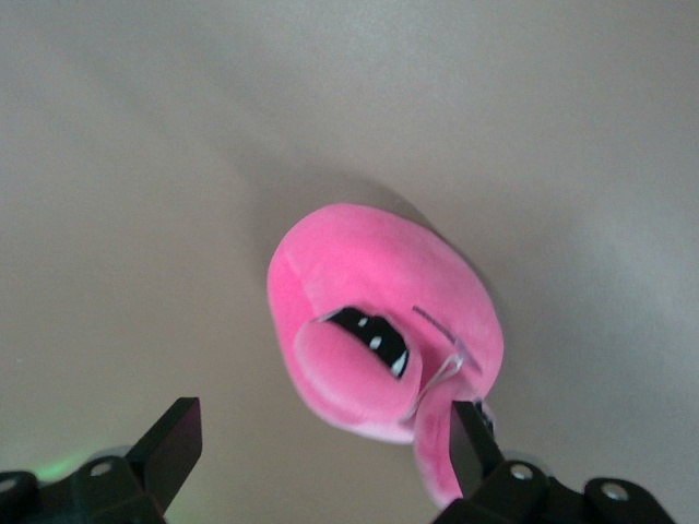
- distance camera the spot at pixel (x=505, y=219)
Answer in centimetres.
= 32.7
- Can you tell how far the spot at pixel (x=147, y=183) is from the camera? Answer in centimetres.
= 37.2
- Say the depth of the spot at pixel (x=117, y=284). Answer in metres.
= 0.413
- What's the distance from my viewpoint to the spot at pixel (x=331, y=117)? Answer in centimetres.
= 32.5
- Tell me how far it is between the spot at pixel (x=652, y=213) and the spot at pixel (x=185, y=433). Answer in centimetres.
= 33.6
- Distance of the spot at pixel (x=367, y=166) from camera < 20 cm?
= nope
